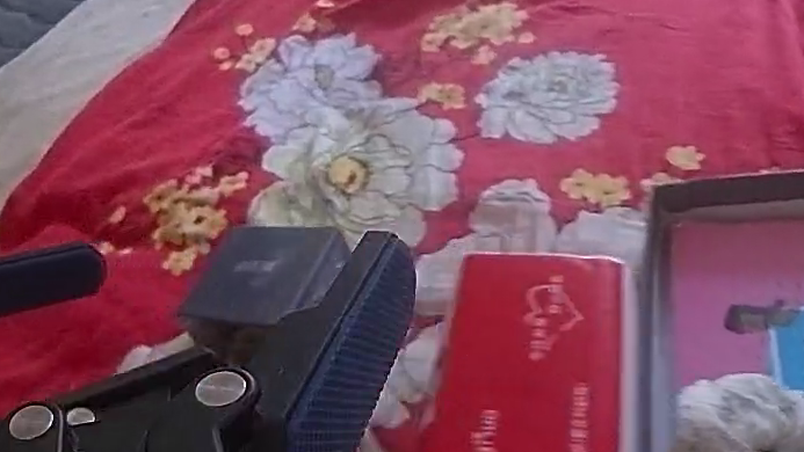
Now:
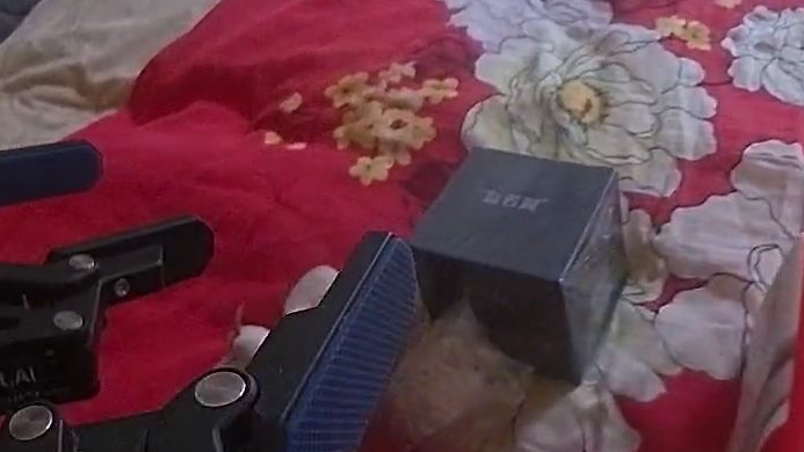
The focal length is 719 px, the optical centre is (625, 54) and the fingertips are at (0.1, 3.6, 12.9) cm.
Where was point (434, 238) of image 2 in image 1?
[198, 304]
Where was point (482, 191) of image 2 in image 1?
[235, 262]
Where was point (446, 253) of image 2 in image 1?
[205, 315]
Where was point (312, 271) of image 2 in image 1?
[132, 352]
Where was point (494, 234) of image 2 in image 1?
[238, 295]
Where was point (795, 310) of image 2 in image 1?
[451, 328]
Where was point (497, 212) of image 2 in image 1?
[242, 277]
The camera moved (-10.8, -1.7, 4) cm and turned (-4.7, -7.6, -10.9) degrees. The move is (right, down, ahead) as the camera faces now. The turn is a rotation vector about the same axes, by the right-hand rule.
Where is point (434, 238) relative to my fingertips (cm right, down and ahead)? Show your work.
Same point in image 1: (198, 304)
Lens distortion: too large to triangulate
Depth by eye: about 29.1 cm
Right of the camera: about -8.1 cm
Down from the camera: about 7.8 cm
Offset = (right, down, depth) - fingertips = (-8.1, 7.8, 29.1) - (0.1, 3.6, 12.9) = (-8.2, 4.2, 16.2) cm
Between the fingers? no
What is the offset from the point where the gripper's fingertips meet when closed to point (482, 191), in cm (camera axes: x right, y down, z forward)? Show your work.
Same point in image 1: (235, 262)
Lens distortion: too large to triangulate
Depth by eye: about 31.5 cm
Right of the camera: about -6.5 cm
Down from the camera: about 6.2 cm
Offset = (right, down, depth) - fingertips = (-6.5, 6.2, 31.5) - (0.1, 3.6, 12.9) = (-6.6, 2.6, 18.6) cm
Between the fingers? no
